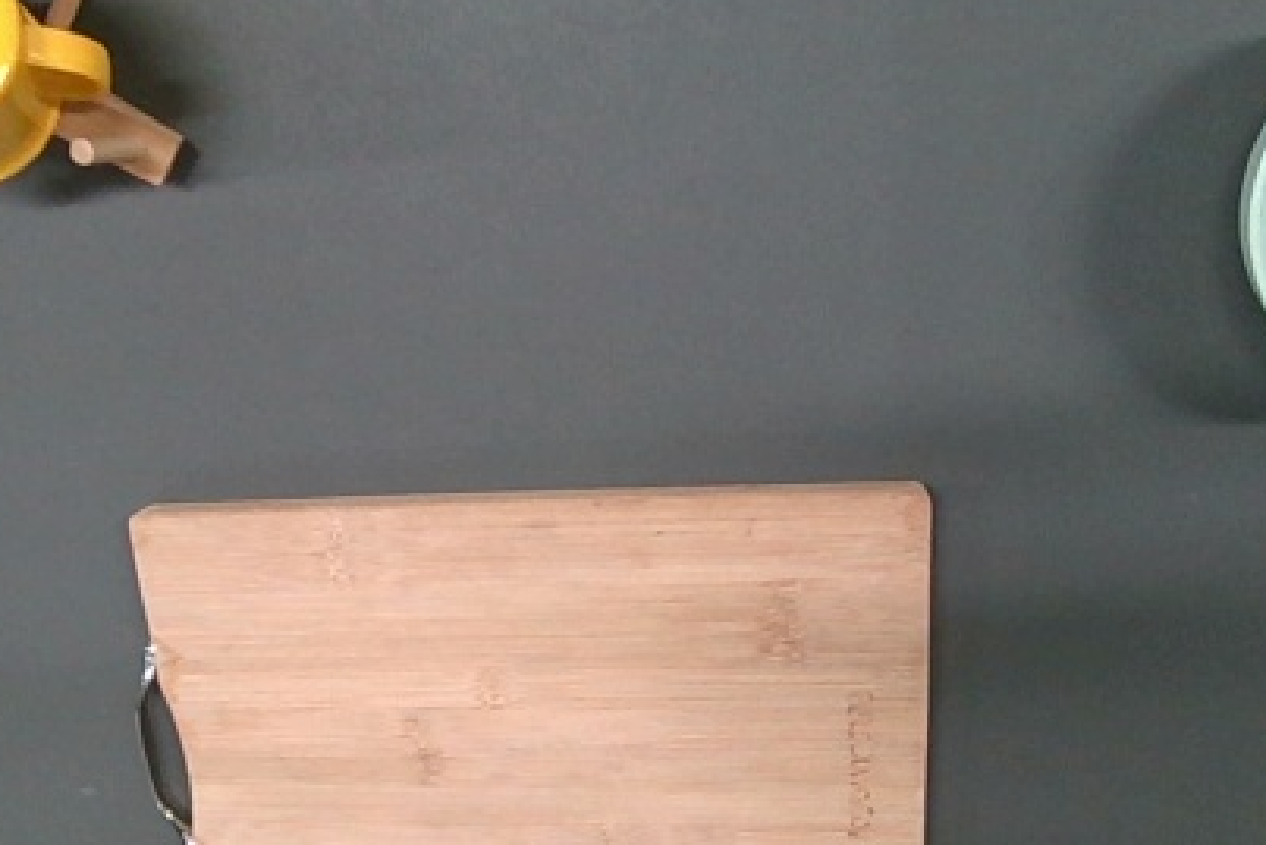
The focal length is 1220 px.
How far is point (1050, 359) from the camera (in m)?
0.46
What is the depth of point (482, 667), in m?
0.52
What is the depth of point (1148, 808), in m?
0.51
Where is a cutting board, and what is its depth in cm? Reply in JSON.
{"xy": [516, 739], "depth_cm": 52.4}
